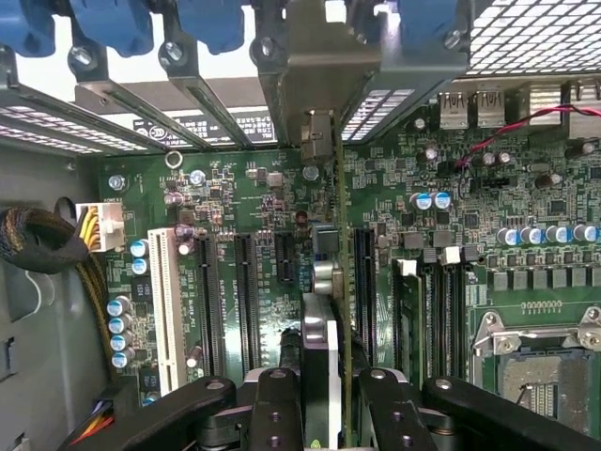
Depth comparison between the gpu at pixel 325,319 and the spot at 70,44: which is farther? the gpu at pixel 325,319
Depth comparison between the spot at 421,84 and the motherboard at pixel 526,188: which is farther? the motherboard at pixel 526,188
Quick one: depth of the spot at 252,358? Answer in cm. 19.6 cm
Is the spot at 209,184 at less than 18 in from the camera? yes
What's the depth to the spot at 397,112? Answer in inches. 4.9 in
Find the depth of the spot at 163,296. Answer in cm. 18.4 cm
